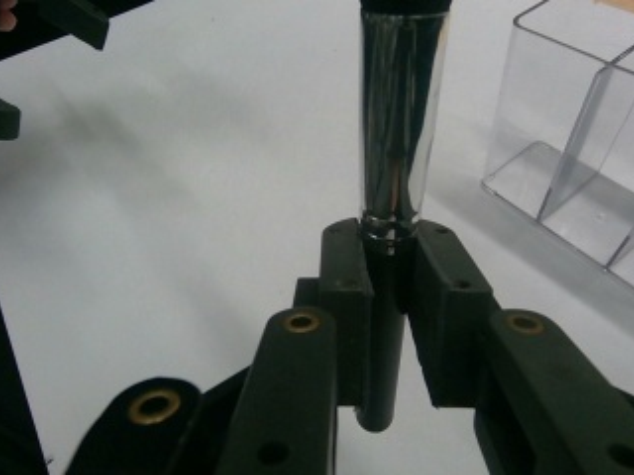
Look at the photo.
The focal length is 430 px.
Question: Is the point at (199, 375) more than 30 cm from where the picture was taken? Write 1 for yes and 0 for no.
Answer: 0

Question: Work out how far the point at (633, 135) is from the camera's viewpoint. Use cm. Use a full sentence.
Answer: The point at (633, 135) has a depth from the camera of 15.8 cm.

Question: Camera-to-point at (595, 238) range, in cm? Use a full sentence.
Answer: The z-distance from the camera to the point at (595, 238) is 20.5 cm.

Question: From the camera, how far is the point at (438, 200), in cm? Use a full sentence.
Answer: The range from the camera to the point at (438, 200) is 25.4 cm.

